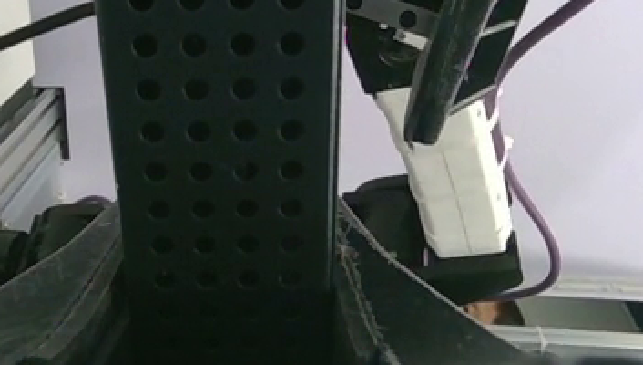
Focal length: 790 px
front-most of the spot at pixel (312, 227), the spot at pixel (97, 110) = The spot at pixel (312, 227)
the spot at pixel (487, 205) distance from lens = 20 inches
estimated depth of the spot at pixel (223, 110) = 3 inches
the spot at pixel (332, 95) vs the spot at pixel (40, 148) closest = The spot at pixel (332, 95)
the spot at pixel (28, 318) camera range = 3 inches
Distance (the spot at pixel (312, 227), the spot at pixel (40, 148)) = 33 inches
